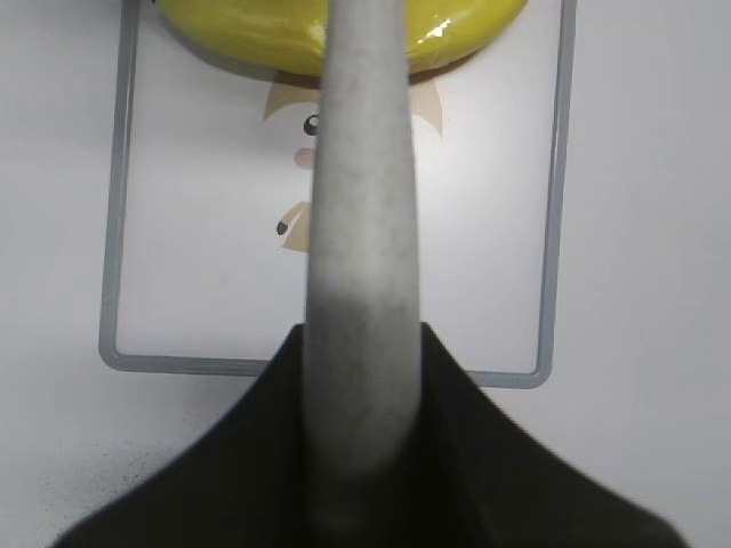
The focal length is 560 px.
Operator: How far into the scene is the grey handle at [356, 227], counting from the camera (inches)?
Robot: 3.3 inches
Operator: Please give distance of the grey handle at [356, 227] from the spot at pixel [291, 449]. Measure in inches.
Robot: 1.3 inches
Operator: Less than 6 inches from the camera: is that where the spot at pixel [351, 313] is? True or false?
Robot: true
